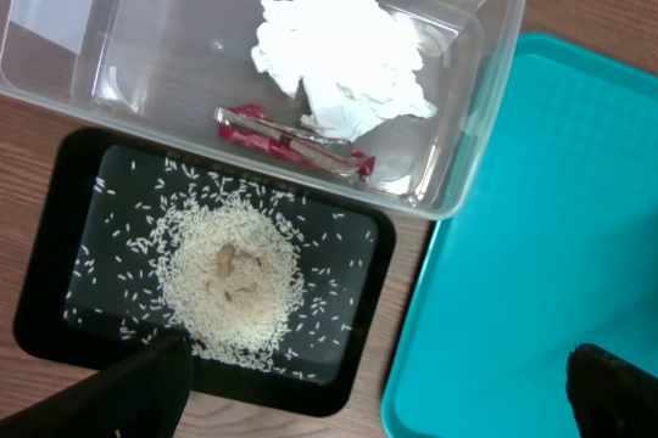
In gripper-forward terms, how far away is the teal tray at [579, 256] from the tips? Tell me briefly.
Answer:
About 26.8 cm, forward only.
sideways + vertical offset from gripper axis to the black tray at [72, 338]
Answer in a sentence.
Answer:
To center the black tray at [72, 338] on the tool axis, the gripper moves 26.9 cm to the left and 17.2 cm down.
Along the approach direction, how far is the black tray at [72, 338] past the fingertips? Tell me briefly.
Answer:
The black tray at [72, 338]: 19.0 cm.
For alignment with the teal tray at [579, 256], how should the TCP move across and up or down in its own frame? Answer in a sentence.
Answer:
Aligning the claw with the teal tray at [579, 256] in gripper coordinates takes 19.8 cm to the right and 13.4 cm down.
